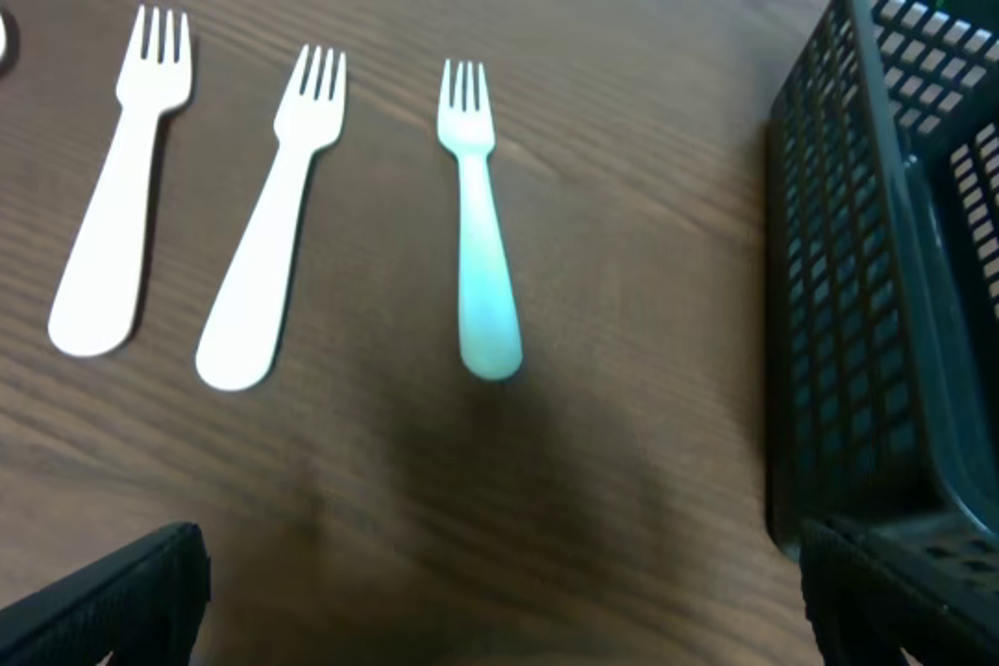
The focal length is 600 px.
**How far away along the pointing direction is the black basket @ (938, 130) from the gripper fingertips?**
approximately 28.0 centimeters

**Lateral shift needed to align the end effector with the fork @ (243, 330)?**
left by 9.0 centimeters

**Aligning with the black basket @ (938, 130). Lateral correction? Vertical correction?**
right by 23.7 centimeters and up by 2.8 centimeters

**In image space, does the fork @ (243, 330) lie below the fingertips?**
no

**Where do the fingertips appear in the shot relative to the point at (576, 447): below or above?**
below

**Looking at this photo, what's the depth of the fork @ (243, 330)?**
approximately 19.8 centimeters

